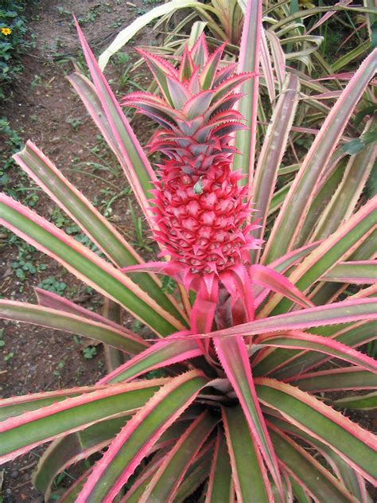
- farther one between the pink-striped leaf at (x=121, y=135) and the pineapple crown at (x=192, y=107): the pink-striped leaf
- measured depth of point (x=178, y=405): 63 centimetres
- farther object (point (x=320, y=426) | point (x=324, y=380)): point (x=324, y=380)
